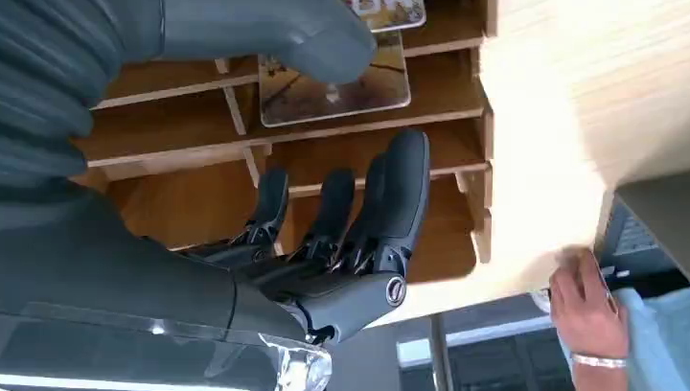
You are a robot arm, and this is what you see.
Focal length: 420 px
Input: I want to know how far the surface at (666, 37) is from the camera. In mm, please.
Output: ~252 mm
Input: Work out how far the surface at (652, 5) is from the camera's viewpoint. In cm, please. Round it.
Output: ~23 cm
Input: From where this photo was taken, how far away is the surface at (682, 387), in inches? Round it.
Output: ~19 in
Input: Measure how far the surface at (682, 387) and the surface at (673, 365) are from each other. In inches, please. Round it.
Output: ~1 in
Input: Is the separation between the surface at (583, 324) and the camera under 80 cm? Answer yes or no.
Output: yes
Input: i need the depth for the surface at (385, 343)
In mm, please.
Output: ~1194 mm
